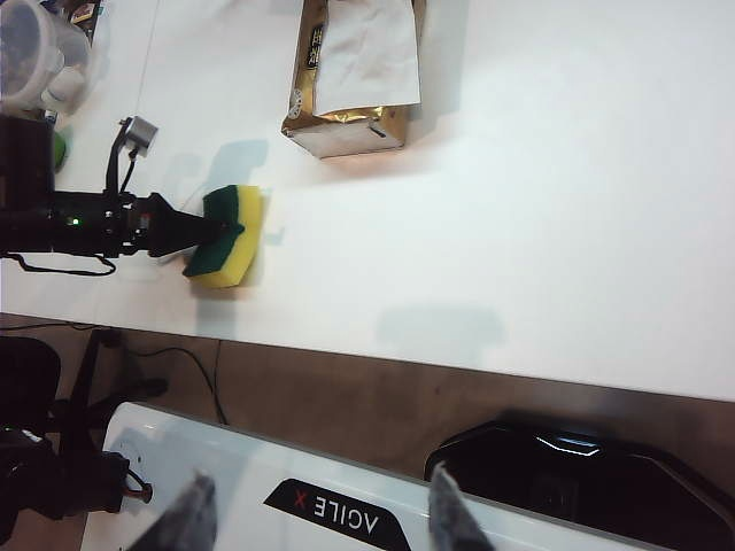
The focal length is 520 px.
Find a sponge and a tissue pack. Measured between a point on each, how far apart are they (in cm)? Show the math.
Sponge: at (231, 235), depth ≈ 51.9 cm
Tissue pack: at (350, 80), depth ≈ 41.0 cm
Offset in the image plane ≈ 16.8 cm
Depth offset = 51.9 − 41.0 = 10.9 cm
Total distance = √(offset in the image plane² + depth offset²) = √(16.8² + 10.9²) = 20.0 cm
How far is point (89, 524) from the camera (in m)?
0.598
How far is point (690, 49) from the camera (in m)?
0.324
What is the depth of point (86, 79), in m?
0.839
